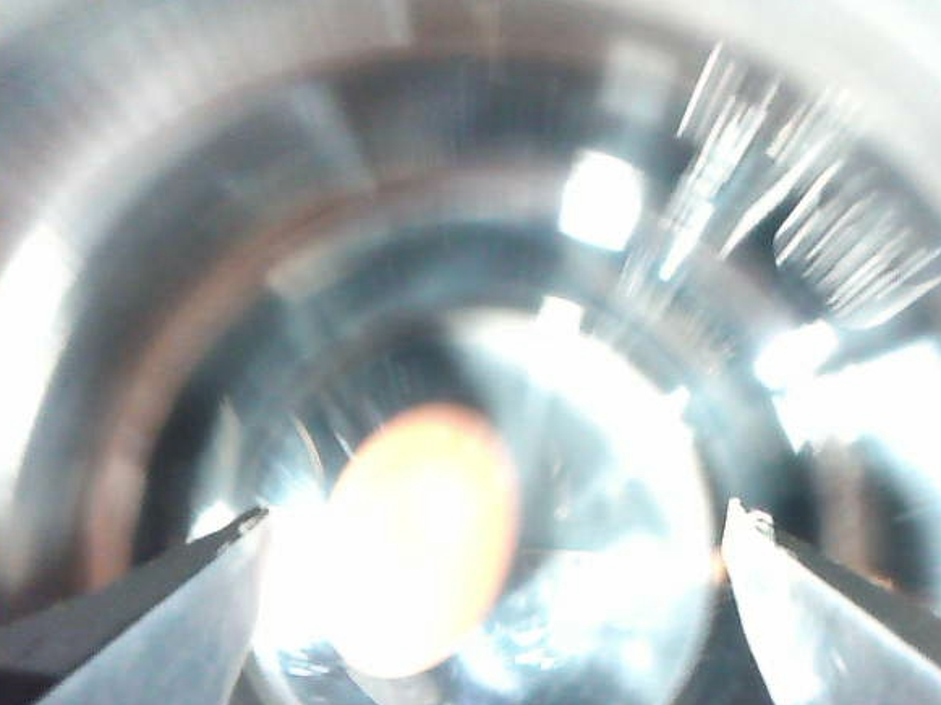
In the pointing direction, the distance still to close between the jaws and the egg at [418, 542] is 3.2 inches.
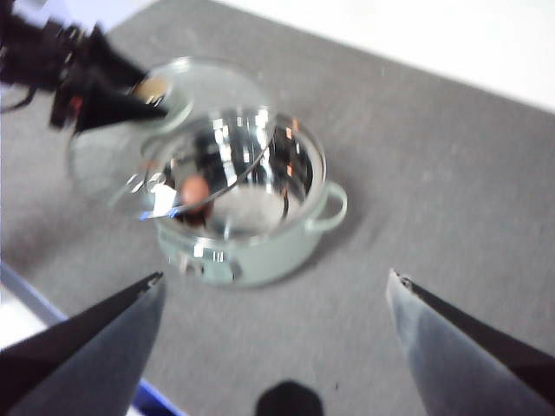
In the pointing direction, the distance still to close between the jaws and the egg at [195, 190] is 16.0 inches.
